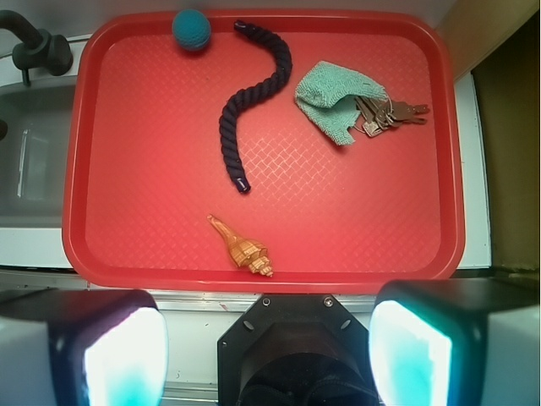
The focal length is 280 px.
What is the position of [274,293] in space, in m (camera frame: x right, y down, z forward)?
(0.017, 0.087, 0.280)

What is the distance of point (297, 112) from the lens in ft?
1.03

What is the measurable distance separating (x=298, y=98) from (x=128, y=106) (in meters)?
0.20

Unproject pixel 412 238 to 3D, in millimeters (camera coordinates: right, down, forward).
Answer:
(169, 34, 298)

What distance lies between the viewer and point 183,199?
1.007 ft

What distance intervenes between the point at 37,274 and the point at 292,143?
1.113 feet

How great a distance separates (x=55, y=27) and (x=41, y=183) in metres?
0.20

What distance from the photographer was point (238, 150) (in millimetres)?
310

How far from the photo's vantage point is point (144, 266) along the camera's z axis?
0.30 m

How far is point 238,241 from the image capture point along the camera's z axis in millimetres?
287

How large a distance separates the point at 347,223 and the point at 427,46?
0.770ft

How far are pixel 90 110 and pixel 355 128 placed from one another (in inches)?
12.10

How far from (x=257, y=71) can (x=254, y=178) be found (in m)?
0.13

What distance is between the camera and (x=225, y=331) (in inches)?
11.68

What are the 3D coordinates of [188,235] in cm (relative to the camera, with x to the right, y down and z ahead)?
(-7.5, 3.1, 30.3)

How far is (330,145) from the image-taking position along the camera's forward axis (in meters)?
0.31

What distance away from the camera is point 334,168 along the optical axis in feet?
1.00

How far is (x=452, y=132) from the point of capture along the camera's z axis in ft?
0.96
